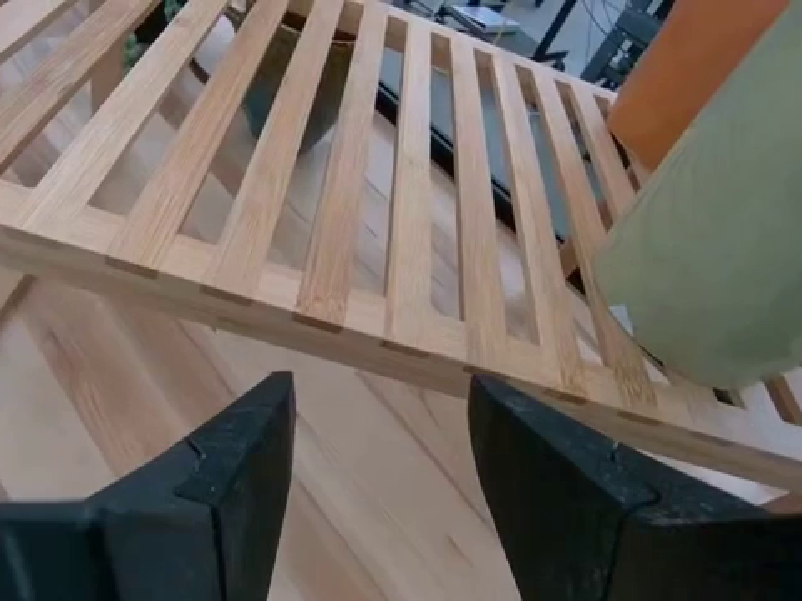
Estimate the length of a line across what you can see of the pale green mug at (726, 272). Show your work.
Actual span ≈ 10.4 cm
Edge pixels: (726, 79), (726, 388)
Span in the image = 388 - 79 = 309 px
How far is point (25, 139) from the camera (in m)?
0.175
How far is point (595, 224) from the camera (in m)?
0.238
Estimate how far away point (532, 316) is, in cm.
19.4
